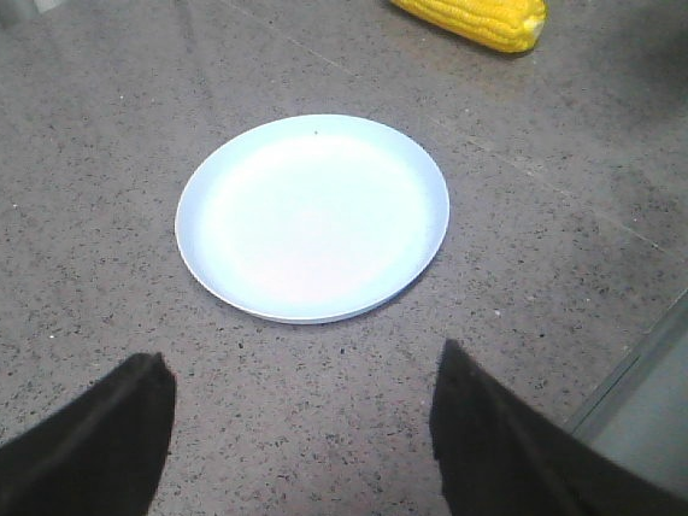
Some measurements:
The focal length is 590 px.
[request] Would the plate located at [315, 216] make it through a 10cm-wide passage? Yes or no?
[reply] no
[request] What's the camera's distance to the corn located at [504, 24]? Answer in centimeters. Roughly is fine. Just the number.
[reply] 48
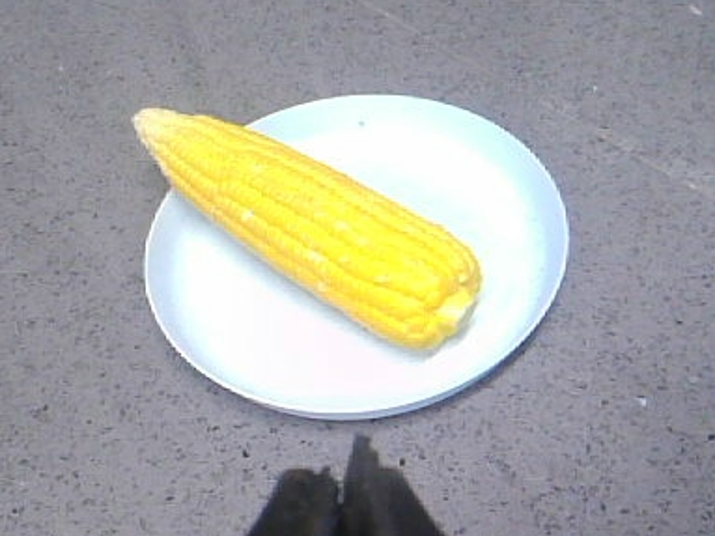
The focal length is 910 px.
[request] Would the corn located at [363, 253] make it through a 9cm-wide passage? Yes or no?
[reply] yes
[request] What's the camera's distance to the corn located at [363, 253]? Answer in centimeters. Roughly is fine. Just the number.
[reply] 36
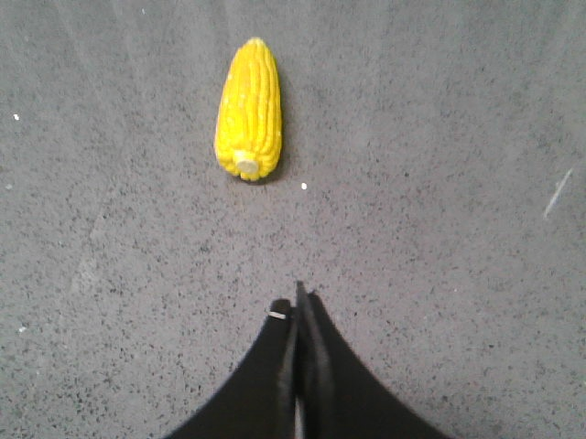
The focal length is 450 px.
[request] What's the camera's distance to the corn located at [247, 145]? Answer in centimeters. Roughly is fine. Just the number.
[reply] 33
